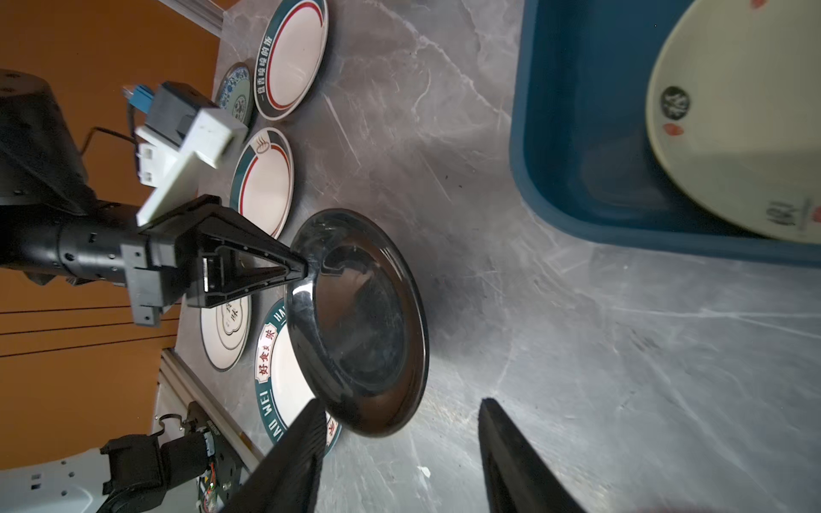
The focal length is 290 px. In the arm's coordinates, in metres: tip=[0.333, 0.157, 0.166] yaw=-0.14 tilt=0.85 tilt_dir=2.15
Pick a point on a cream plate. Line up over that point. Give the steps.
Cream plate: at (733, 98)
Going straight down, the gripper lands at: (520, 342)
Error right in the picture ≈ 0.119 m
Error up in the picture ≈ 0.130 m
Picture right, in the arm's axes = (cos(yaw), sin(yaw)) = (cos(-0.14), sin(-0.14)) = (0.990, -0.140)
Picture up, in the arm's axes = (-sin(yaw), cos(yaw)) = (0.140, 0.990)
Move = error right · picture right + error up · picture up = 0.119 · (0.990, -0.140) + 0.130 · (0.140, 0.990) = (0.136, 0.112) m
Target = tip + move = (0.333, 0.157) + (0.136, 0.112) = (0.469, 0.269) m
Length of the move = √(0.136² + 0.112²) = 0.176 m
Already lined up (within 0.02 m)? 0.176 ≥ 0.02, so no
